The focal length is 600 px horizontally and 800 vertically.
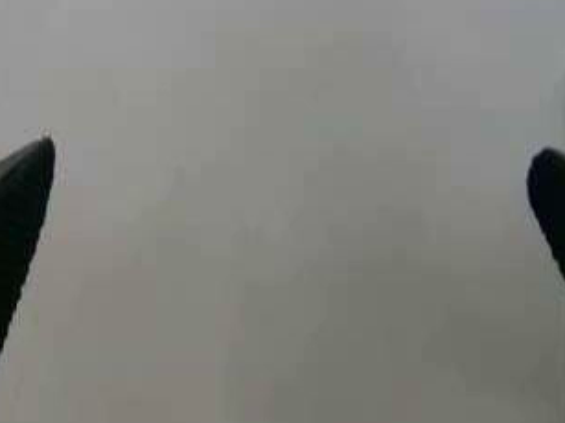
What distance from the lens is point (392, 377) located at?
0.561 metres

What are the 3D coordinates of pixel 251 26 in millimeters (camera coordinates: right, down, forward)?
(-26, -117, 494)

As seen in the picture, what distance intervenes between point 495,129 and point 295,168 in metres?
0.166

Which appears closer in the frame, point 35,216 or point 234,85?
point 35,216

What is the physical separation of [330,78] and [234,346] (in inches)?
8.20

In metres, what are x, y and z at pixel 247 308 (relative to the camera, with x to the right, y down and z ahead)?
(-0.033, 0.066, 0.556)

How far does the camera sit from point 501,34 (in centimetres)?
48.2

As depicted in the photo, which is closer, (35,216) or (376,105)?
(35,216)

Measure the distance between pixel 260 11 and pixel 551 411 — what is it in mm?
368

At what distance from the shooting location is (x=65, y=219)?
21.61 inches

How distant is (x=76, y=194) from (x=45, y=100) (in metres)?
0.070

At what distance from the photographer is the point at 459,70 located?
49.1cm

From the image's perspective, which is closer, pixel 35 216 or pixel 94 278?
pixel 35 216

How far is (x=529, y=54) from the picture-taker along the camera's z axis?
1.589 feet

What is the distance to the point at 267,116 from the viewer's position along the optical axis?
511mm

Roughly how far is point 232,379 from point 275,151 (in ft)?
0.567

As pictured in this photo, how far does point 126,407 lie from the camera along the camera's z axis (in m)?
0.591

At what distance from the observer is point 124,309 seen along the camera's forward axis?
566 mm

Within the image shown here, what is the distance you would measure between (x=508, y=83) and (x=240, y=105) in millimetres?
219

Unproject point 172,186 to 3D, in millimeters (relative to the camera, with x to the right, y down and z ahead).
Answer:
(-99, -17, 533)

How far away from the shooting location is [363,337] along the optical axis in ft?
1.817
